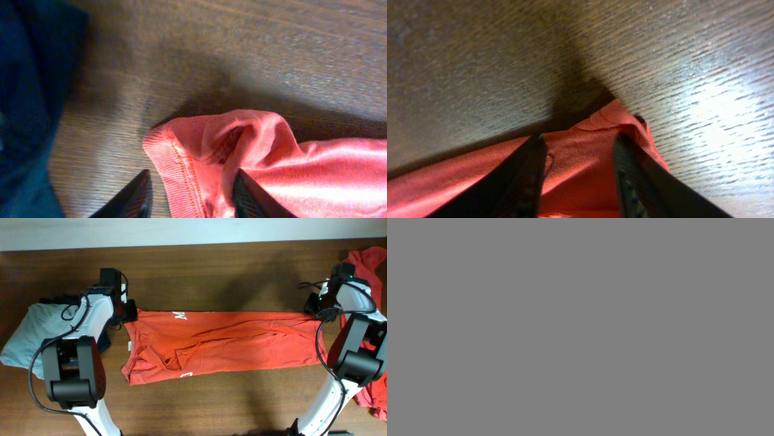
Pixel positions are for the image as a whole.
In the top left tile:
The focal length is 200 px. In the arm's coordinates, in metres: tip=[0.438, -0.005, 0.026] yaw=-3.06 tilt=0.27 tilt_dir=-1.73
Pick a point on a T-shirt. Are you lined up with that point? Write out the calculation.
T-shirt: at (254, 158)
Where the gripper would land: (190, 161)
Gap right in the image ≈ 0.035 m
Gap up in the image ≈ 0.005 m
Image right, in the arm's axes = (cos(yaw), sin(yaw)) = (cos(-3.06), sin(-3.06)) = (-0.997, -0.082)
Image up, in the arm's axes = (-sin(yaw), cos(yaw)) = (0.082, -0.997)
Move = gap right × image right + gap up × image up = 0.035 × (-0.997, -0.082) + 0.005 × (0.082, -0.997) = (-0.034, -0.008) m
Target = tip + move = (0.438, -0.005) + (-0.034, -0.008) = (0.404, -0.013) m
Distance to move = √((-0.034)² + (-0.008)²) = 0.035 m
Lined up (within 0.02 m)? 0.035 ≥ 0.02, so no
